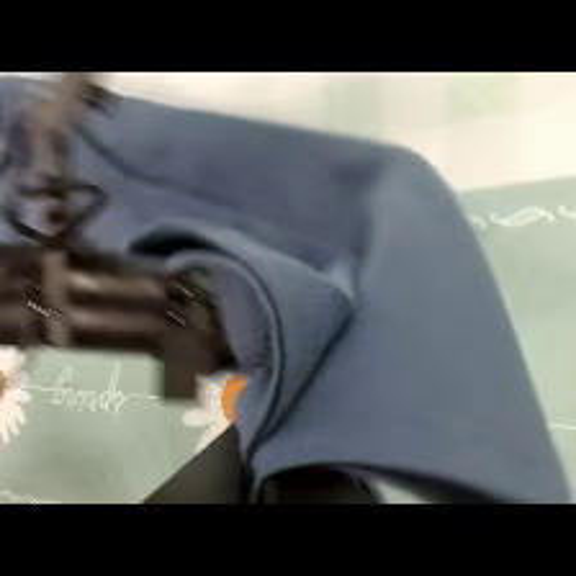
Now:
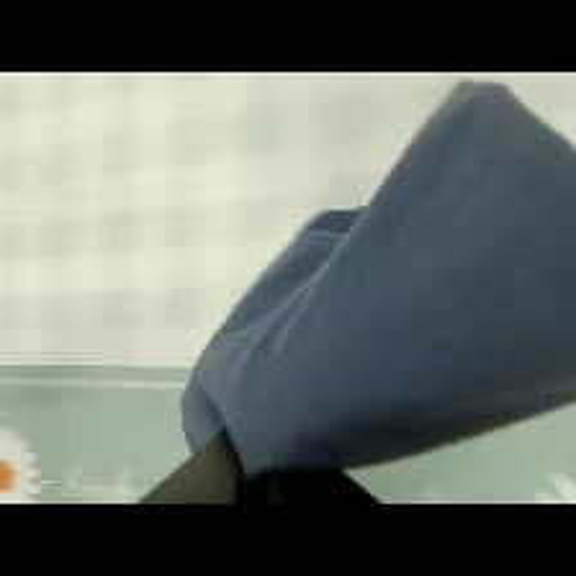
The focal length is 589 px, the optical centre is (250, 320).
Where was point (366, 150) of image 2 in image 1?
out of view
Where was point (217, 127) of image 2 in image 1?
out of view
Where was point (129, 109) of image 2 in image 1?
out of view
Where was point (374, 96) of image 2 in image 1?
out of view
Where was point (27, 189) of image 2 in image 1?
out of view
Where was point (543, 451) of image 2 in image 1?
out of view
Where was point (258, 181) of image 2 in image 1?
out of view
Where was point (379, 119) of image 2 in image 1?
out of view
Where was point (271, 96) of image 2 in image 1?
out of view
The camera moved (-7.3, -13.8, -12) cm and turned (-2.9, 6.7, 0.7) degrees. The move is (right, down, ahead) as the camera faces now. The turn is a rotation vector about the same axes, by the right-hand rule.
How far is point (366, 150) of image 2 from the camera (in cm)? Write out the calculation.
In image 1: out of view, so can't triangulate
Estimated depth ≈ 49.7 cm
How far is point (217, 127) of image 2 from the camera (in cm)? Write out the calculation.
In image 1: out of view, so can't triangulate
Estimated depth ≈ 55.8 cm
